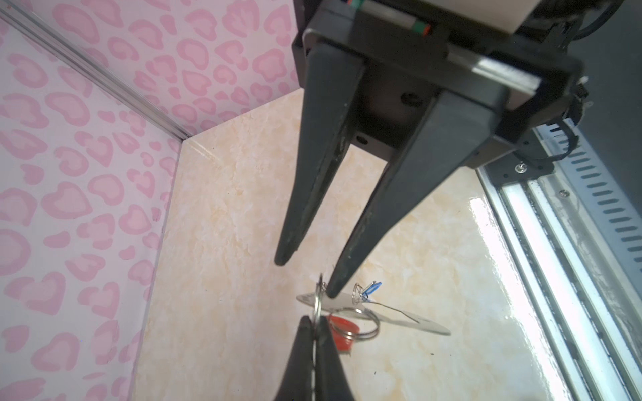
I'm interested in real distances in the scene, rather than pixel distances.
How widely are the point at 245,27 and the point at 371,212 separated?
600 millimetres

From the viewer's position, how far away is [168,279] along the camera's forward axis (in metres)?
0.53

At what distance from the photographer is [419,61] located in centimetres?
7.4

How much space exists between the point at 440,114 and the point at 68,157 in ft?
2.27

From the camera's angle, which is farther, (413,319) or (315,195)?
(413,319)

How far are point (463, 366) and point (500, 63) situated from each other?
33.7 cm

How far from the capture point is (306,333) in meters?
0.08

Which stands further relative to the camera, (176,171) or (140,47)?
(176,171)

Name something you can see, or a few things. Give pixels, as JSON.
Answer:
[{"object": "red-orange key tag", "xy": [342, 333]}, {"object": "blue key tag", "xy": [371, 288]}]

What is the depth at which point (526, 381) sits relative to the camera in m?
0.26

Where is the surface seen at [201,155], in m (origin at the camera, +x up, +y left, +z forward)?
(0.121, 0.319, 0.651)

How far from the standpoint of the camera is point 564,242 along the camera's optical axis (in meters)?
0.28

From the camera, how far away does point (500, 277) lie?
29.5 centimetres

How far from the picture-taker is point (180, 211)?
60.1 centimetres

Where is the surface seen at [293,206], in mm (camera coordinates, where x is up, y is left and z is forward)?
(-2, 7, 87)

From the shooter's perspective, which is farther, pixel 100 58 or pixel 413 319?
pixel 100 58

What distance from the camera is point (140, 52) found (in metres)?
0.54

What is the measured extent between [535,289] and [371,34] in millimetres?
362
